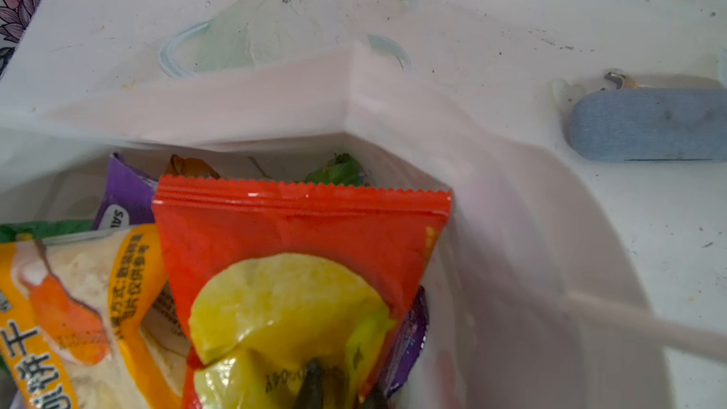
You point straight at the red-yellow snack packet at pixel [297, 264] after moving 9 millimetres to the left and 38 millimetres up.
The forward offset of the green packet at pixel [28, 230] from the gripper's fingertips along the tool axis is 39 millimetres.
Relative to the jaws, the side-to-side position of the green packet at pixel [28, 230] is 111 millimetres to the left.
Looking through the wrist camera, the vertical separation between the gripper's forward line and the green packet at pixel [28, 230] is 27 millimetres up.
